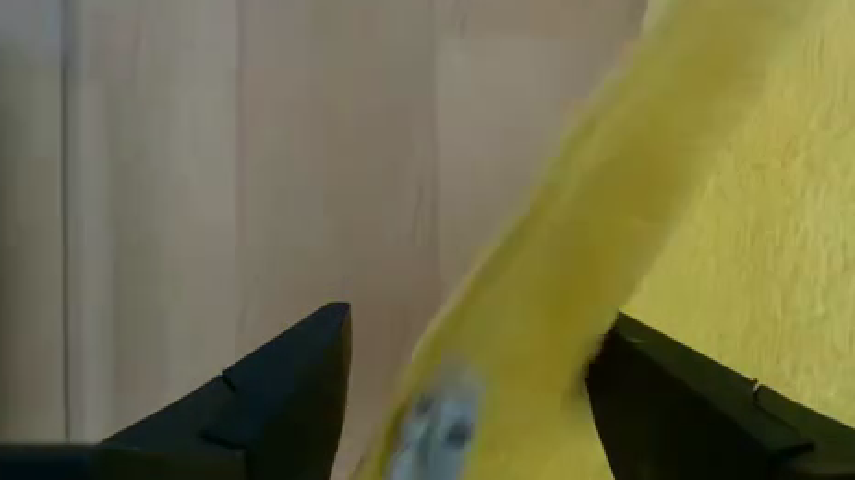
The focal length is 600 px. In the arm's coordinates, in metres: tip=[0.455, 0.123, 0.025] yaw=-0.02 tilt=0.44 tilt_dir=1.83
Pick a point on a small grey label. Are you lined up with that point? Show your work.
Small grey label: pixel (440, 434)
Spot straight below the gripper: (477, 321)
Offset right in the image ≈ -0.007 m
Offset up in the image ≈ -0.025 m
Image right, in the arm's axes = (cos(yaw), sin(yaw)) = (cos(-0.02), sin(-0.02)) = (1.000, -0.020)
Image up, in the arm's axes = (-sin(yaw), cos(yaw)) = (0.020, 1.000)
Move = offset right × image right + offset up × image up = -0.007 × (1.000, -0.020) + (-0.025) × (0.020, 1.000) = (-0.007, -0.025) m
Goal = tip + move = (0.455, 0.123) + (-0.007, -0.025) = (0.448, 0.098) m
Distance to move = √((-0.007)² + (-0.025)²) = 0.026 m
Lined up (within 0.02 m)? 0.026 ≥ 0.02, so no
